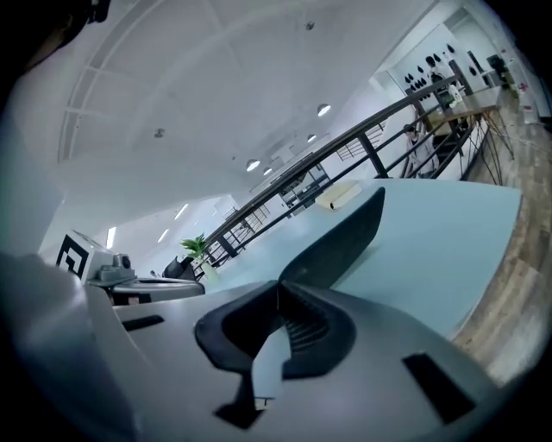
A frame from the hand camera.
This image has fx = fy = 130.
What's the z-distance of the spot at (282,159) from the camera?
627.8 centimeters

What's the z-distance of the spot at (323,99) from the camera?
409.8 centimeters

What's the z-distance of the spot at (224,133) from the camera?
329.5 centimeters

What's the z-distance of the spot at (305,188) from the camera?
787.7 centimeters

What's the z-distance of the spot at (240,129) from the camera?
356.6 centimeters

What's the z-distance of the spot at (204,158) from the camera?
359.4 centimeters

